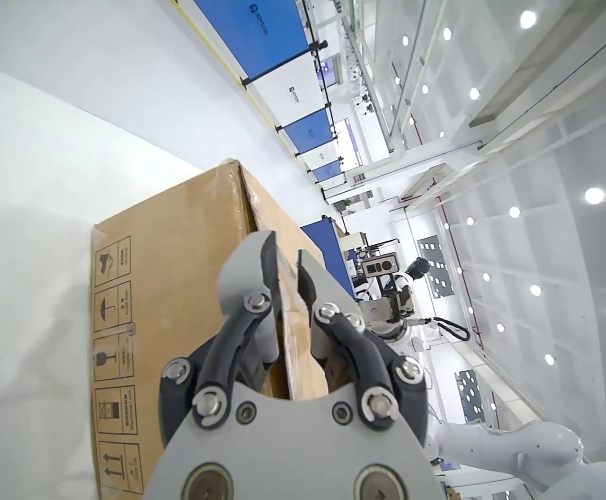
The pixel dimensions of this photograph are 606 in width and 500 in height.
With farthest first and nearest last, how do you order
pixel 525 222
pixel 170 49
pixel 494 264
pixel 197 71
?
pixel 494 264 > pixel 525 222 > pixel 197 71 > pixel 170 49

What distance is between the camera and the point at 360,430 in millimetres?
61

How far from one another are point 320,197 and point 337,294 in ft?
21.281

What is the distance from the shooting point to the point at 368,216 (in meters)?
7.405

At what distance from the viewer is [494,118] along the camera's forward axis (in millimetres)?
4216

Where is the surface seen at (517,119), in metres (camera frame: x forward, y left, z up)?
(3.643, -3.942, 2.415)

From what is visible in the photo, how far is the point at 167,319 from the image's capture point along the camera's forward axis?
0.156 metres

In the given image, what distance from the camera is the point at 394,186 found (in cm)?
702.8

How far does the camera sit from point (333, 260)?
1.140 metres

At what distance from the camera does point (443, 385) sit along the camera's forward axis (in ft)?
20.976

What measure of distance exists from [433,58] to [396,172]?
246.4cm

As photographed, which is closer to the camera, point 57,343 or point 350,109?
point 57,343

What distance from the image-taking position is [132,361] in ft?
0.534

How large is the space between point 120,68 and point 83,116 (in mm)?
1476

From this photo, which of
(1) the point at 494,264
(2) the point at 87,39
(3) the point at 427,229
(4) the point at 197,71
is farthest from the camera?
(3) the point at 427,229

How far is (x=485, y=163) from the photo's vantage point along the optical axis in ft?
15.924

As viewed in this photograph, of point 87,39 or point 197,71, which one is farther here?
point 197,71

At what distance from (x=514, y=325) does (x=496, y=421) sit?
3048 mm

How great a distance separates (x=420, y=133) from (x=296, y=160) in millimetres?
3834

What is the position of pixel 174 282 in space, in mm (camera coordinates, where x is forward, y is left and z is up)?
(160, 85, -19)

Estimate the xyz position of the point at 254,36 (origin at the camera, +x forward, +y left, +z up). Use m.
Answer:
(2.621, 0.479, 2.677)

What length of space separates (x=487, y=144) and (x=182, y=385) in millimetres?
6159

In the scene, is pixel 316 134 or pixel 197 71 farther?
pixel 316 134
